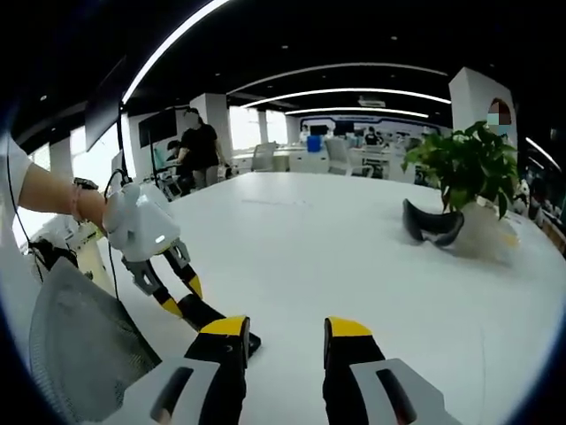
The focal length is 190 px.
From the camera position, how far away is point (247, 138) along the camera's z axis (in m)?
4.86

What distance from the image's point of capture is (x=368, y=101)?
406.0 centimetres

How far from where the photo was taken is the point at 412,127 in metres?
3.87

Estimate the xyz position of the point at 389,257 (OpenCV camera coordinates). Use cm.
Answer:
(21.6, 6.2, 33.5)

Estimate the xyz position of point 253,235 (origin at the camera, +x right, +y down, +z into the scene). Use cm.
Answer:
(-7.7, 2.1, 46.9)

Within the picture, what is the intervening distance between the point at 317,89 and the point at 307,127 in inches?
48.56

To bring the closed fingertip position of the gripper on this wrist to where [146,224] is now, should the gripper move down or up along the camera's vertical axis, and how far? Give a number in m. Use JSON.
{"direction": "up", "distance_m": 0.058}

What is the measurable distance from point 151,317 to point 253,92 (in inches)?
195.65

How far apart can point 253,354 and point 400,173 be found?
2689 millimetres

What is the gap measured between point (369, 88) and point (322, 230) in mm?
4736

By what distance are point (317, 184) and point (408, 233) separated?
557 millimetres

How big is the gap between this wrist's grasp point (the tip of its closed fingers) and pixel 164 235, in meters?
0.14

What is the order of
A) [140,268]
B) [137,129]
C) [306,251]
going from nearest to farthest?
[140,268], [306,251], [137,129]

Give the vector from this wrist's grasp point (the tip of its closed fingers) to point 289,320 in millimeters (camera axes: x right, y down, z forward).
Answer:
(-3, 74, 107)

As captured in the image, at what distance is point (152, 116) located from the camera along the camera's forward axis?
4.289ft

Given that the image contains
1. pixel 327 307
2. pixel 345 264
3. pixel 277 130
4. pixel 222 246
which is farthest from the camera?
pixel 277 130

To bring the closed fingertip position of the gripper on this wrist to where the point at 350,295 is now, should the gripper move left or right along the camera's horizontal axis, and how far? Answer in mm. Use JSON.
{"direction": "right", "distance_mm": 93}

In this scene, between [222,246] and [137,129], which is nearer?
[222,246]

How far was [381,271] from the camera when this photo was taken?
0.30 metres

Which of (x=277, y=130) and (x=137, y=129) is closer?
(x=137, y=129)

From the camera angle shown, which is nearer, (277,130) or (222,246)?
(222,246)

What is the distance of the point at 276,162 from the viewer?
3.26m

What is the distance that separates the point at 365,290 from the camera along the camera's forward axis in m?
0.27

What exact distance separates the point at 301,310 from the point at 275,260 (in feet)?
0.43

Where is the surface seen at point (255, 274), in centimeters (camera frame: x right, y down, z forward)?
(-5.2, 8.6, 33.2)

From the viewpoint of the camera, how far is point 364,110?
436.2 centimetres

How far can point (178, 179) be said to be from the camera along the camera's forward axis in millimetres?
2198
